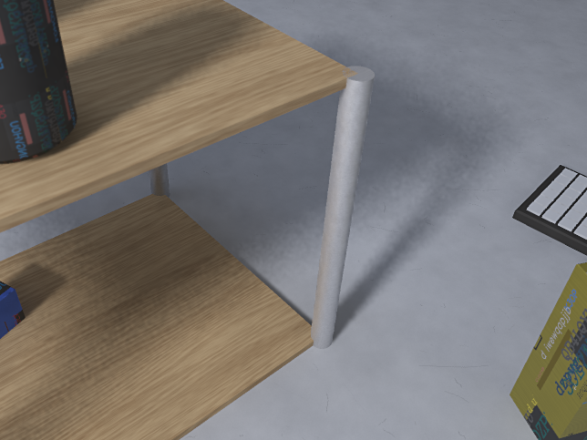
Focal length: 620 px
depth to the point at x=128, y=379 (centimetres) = 52.2
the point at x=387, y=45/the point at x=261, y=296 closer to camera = point at x=261, y=296
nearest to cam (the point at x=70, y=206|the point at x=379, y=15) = point at x=70, y=206
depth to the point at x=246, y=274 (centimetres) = 62.2
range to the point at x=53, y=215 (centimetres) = 68.3
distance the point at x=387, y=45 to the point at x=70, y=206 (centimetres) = 62.1
